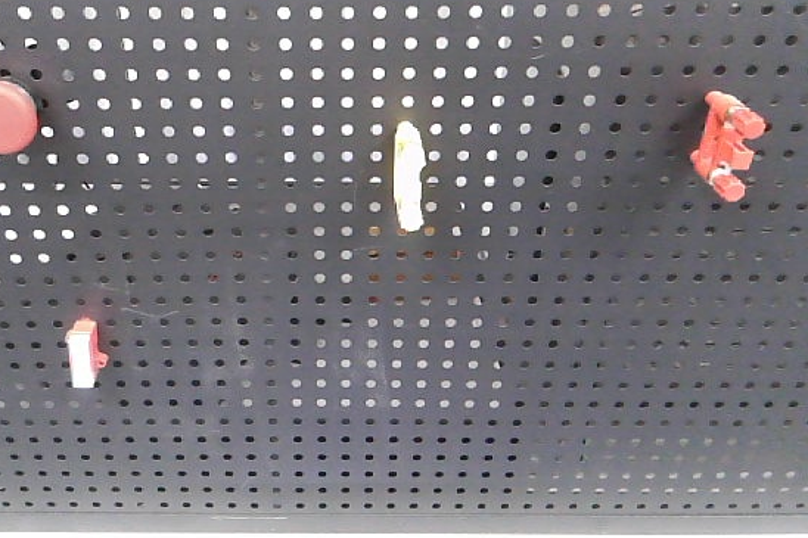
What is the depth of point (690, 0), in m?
0.358
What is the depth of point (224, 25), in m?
0.361
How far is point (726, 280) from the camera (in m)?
0.428
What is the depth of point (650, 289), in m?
0.431
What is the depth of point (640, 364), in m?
0.452
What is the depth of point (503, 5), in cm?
35.7
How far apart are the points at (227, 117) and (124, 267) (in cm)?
11.4
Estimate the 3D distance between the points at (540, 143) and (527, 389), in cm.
17.0
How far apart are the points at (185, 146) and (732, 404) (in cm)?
37.8
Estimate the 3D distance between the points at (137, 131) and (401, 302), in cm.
18.1
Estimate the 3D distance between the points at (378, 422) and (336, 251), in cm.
13.1
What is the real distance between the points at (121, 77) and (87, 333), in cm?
16.3
